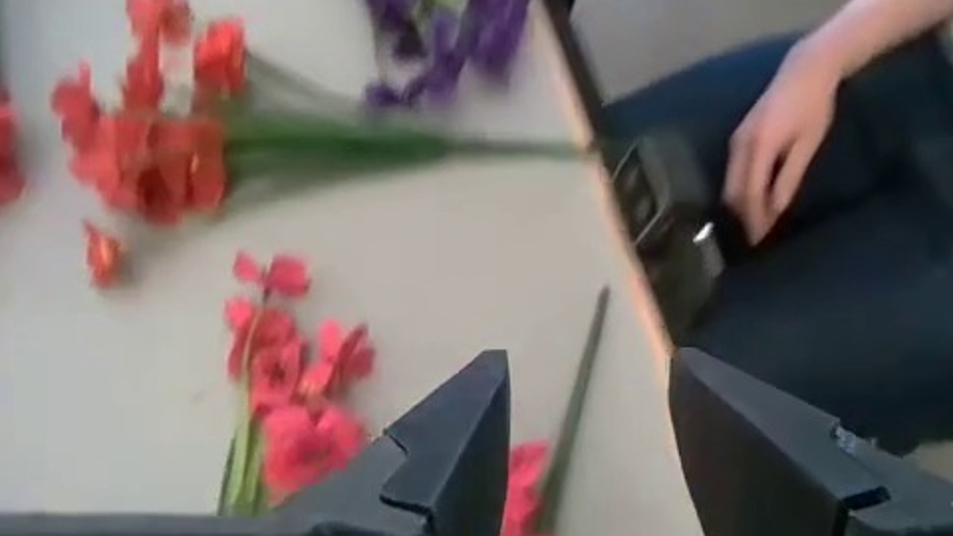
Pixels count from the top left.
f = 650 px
left or right from the fingertips to the pink sprig located at 284,380	Left.
remaining stroke from the fingertips to the pink sprig located at 284,380	0.15 meters.
